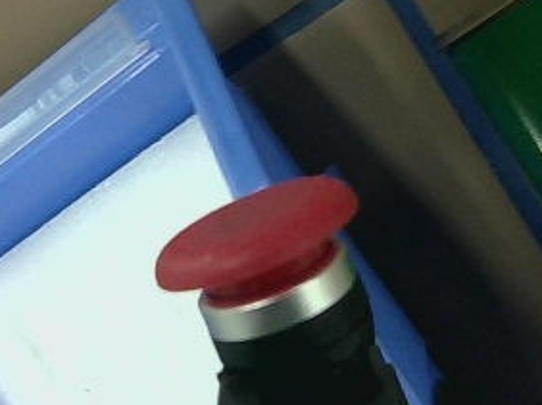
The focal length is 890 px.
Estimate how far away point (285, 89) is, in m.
0.39
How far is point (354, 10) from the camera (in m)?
0.38
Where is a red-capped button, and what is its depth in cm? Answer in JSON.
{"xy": [268, 240], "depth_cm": 15.2}
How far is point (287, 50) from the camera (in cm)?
38.6
